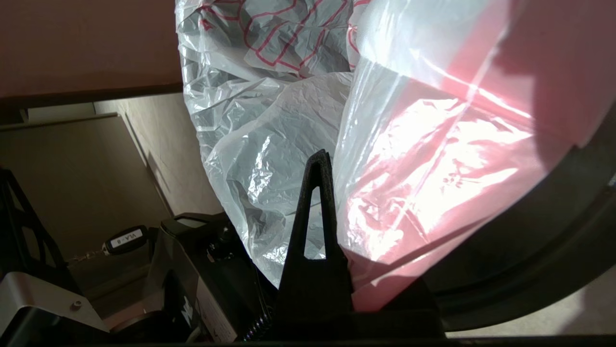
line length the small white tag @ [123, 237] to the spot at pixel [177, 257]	8.1cm.
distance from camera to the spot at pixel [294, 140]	20.9cm.
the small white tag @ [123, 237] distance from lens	43.9cm.
